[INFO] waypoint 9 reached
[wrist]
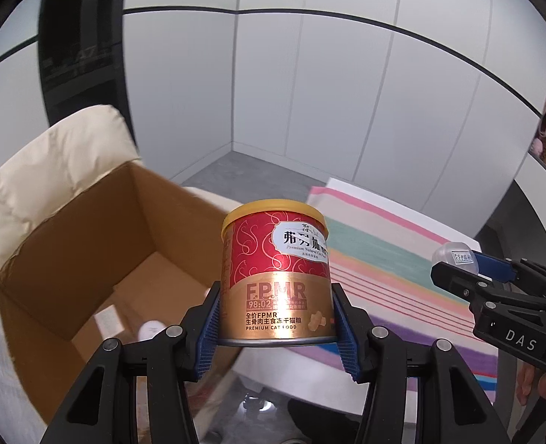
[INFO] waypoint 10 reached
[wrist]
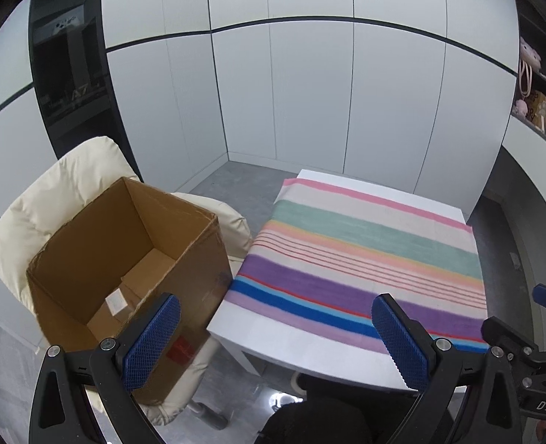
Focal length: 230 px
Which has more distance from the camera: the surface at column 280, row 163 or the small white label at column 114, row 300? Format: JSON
{"answer": "surface at column 280, row 163"}
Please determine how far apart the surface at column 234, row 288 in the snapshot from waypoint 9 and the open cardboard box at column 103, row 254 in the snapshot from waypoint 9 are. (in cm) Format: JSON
{"answer_cm": 34.9}
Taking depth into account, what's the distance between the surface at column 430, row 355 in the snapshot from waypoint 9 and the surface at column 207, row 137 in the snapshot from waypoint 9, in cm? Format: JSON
{"answer_cm": 149.0}
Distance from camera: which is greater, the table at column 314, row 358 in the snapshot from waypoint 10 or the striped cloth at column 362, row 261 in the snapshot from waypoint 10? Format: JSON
{"answer": "striped cloth"}
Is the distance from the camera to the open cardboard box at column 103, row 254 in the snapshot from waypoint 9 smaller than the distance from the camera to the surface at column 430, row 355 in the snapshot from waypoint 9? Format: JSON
{"answer": false}
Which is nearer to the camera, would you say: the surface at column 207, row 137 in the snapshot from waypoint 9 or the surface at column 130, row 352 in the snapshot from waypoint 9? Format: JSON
{"answer": "surface at column 130, row 352 in the snapshot from waypoint 9"}
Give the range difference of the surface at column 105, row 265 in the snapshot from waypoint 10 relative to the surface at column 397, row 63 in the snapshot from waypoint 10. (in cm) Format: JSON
{"answer_cm": -38.7}
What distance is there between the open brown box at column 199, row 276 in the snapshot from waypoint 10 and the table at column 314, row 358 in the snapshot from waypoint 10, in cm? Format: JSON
{"answer_cm": 21.6}
